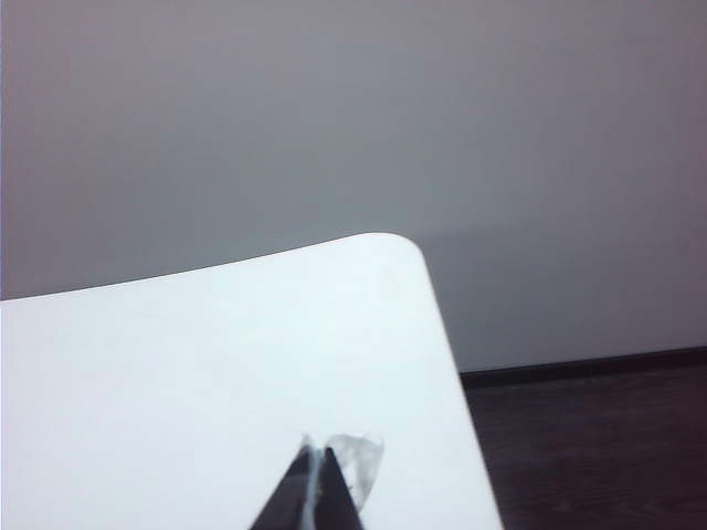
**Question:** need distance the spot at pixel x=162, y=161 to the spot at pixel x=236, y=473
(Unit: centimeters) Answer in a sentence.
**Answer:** The vector from the spot at pixel x=162, y=161 to the spot at pixel x=236, y=473 has a length of 58.8 centimeters.

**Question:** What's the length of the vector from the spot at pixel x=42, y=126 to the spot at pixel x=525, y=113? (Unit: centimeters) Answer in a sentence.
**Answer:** The Euclidean distance from the spot at pixel x=42, y=126 to the spot at pixel x=525, y=113 measures 71.1 centimeters.

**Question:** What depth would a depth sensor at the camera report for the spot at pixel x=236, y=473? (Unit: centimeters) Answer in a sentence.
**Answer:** Seen from the camera, the spot at pixel x=236, y=473 lies at a depth of 30.9 centimeters.

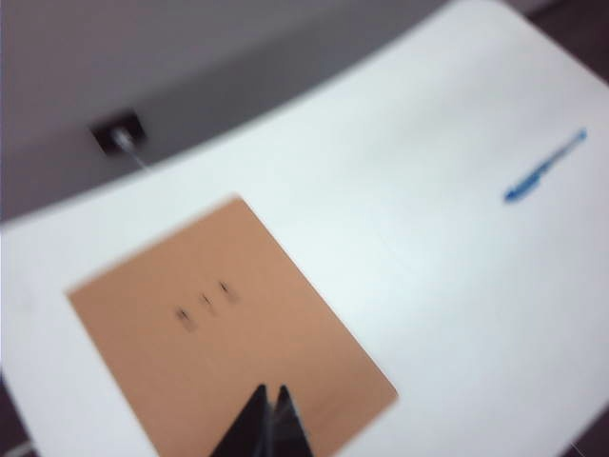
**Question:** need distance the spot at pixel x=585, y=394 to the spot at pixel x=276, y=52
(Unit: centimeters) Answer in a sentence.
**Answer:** The vector from the spot at pixel x=585, y=394 to the spot at pixel x=276, y=52 has a length of 82.2 centimeters.

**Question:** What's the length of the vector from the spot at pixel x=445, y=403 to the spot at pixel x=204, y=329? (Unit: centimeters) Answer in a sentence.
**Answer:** The Euclidean distance from the spot at pixel x=445, y=403 to the spot at pixel x=204, y=329 measures 21.9 centimeters.

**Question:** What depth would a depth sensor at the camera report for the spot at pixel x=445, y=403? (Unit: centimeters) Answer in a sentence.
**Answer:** Seen from the camera, the spot at pixel x=445, y=403 lies at a depth of 37.2 centimeters.

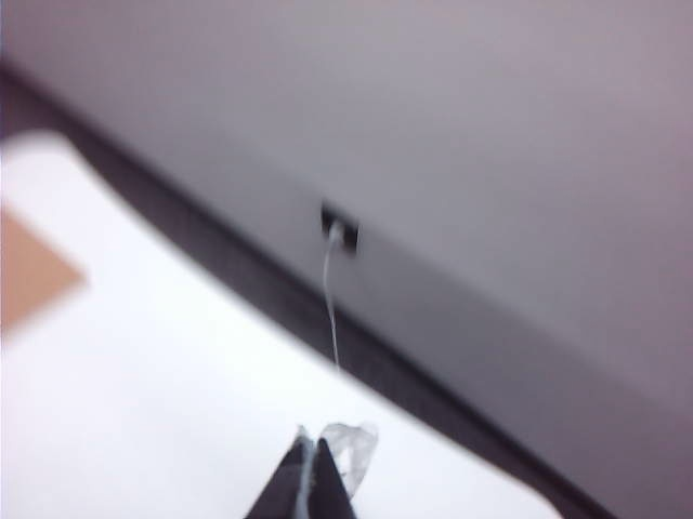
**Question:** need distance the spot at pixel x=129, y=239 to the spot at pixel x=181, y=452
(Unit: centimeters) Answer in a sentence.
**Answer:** The vector from the spot at pixel x=129, y=239 to the spot at pixel x=181, y=452 has a length of 24.5 centimeters.

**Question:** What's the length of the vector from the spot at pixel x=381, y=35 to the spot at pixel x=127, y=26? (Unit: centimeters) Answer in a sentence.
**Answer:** The Euclidean distance from the spot at pixel x=381, y=35 to the spot at pixel x=127, y=26 measures 65.9 centimeters.

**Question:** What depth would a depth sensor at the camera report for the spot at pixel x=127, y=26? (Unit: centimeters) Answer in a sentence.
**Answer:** Seen from the camera, the spot at pixel x=127, y=26 lies at a depth of 98.9 centimeters.

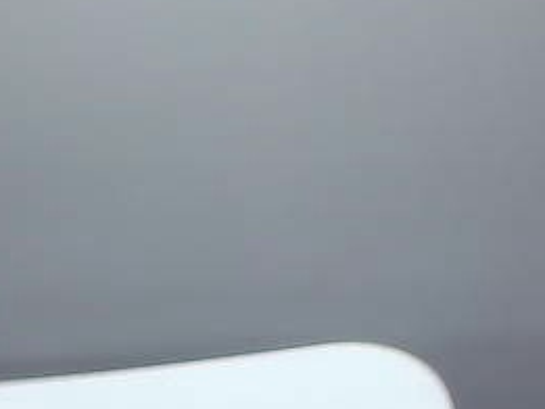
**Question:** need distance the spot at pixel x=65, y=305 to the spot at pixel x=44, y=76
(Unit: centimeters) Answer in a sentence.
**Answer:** The vector from the spot at pixel x=65, y=305 to the spot at pixel x=44, y=76 has a length of 23.5 centimeters.

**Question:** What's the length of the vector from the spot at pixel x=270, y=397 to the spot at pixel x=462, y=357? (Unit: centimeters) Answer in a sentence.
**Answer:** The Euclidean distance from the spot at pixel x=270, y=397 to the spot at pixel x=462, y=357 measures 46.8 centimeters.

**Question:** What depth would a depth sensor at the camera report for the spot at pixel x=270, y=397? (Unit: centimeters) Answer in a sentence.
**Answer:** Seen from the camera, the spot at pixel x=270, y=397 lies at a depth of 49.8 centimeters.

